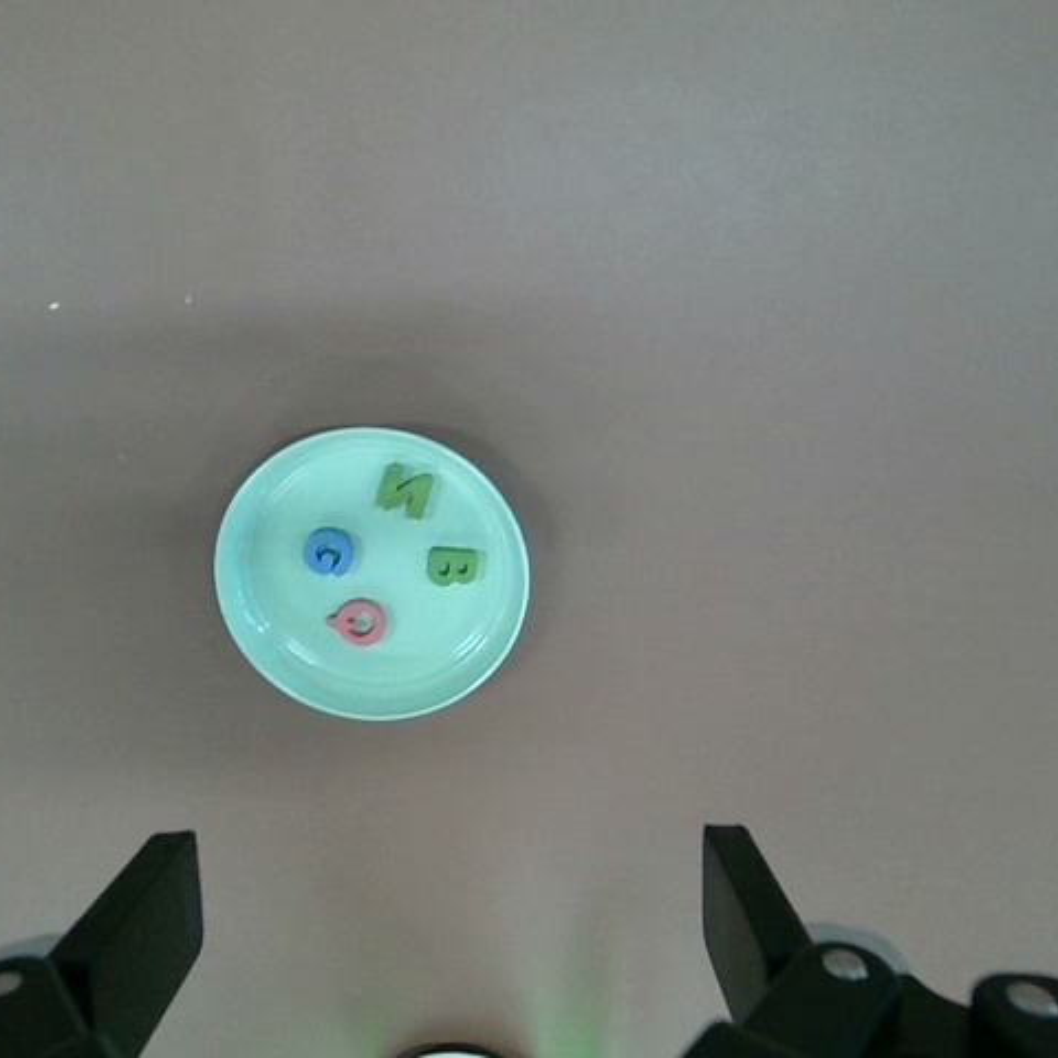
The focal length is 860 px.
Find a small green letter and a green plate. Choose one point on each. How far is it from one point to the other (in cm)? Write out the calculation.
Small green letter: at (397, 490), depth ~ 54.1 cm
Green plate: at (373, 578), depth ~ 56.2 cm
Difference in the image plane ~ 6.0 cm
Depth difference = 56.2 - 54.1 = 2.1 cm
Total distance = sqrt(difference in the image plane**2 + depth difference**2) = sqrt(6.0**2 + 2.1**2) = 6.4 cm
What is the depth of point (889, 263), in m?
0.50
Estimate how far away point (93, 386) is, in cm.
52.6
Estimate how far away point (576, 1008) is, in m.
0.68
